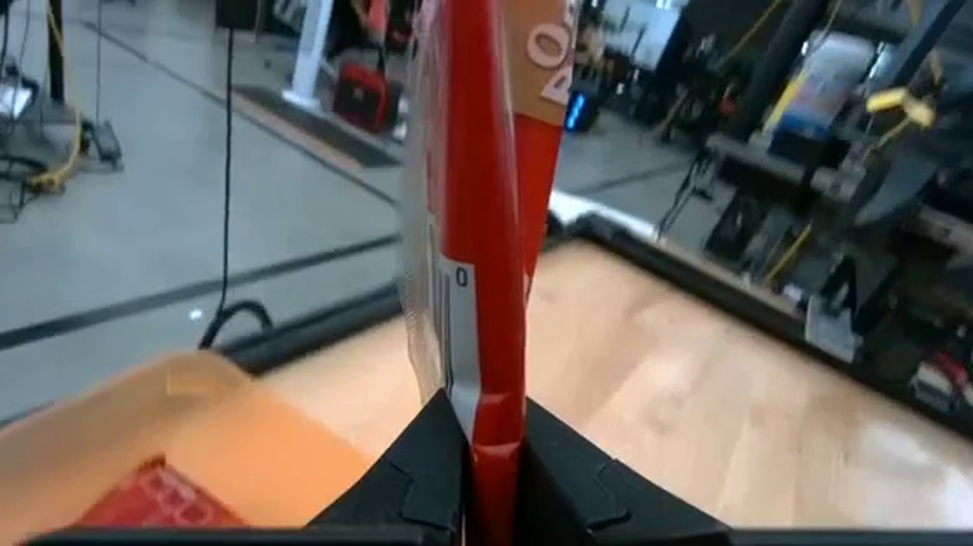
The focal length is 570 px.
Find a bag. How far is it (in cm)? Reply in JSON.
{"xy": [366, 97], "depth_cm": 395.6}
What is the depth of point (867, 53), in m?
1.017
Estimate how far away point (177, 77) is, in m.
3.904
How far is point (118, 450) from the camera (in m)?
0.231
